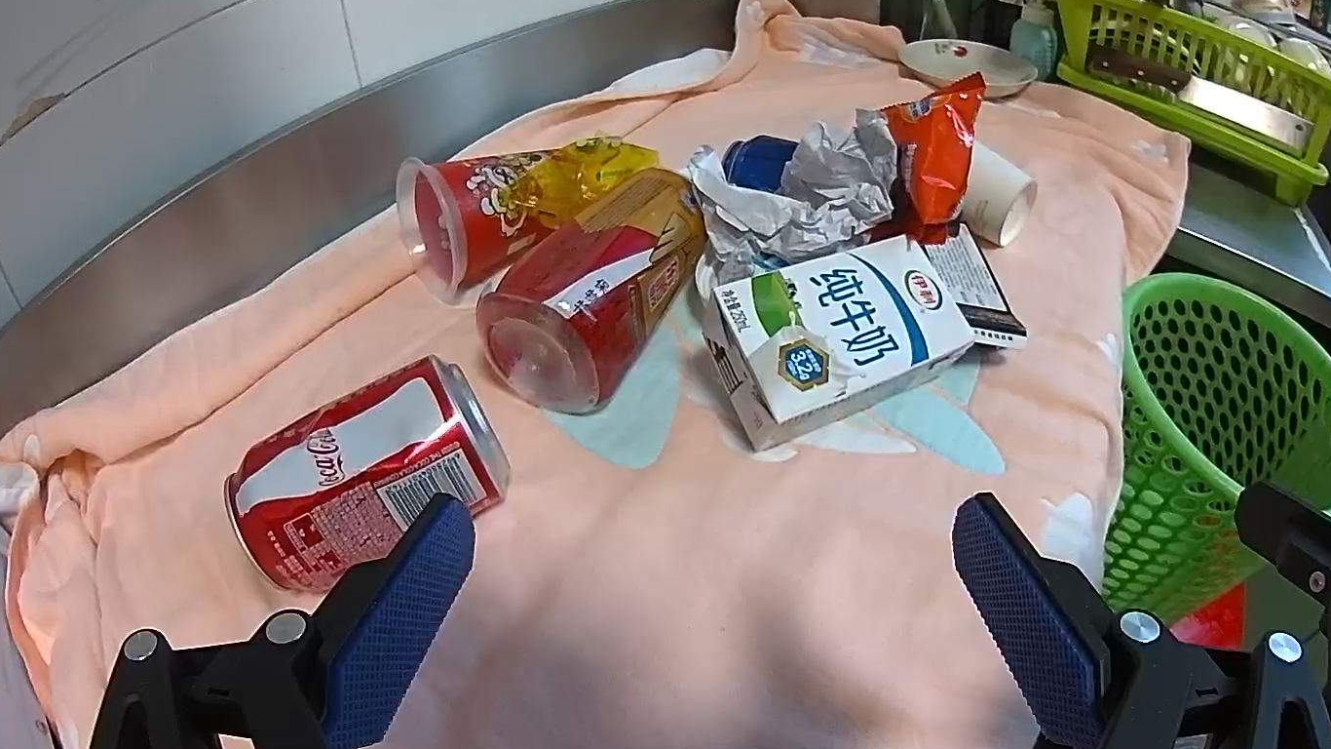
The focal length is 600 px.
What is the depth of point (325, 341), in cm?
32.3
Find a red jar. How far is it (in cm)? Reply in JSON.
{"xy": [579, 314], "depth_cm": 24.0}
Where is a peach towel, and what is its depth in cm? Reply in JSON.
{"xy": [710, 724], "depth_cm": 16.5}
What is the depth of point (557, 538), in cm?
22.3
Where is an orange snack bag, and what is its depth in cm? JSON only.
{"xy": [934, 149], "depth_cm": 27.3}
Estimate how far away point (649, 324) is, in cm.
29.8
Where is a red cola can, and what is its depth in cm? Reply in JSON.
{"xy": [364, 468], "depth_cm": 18.2}
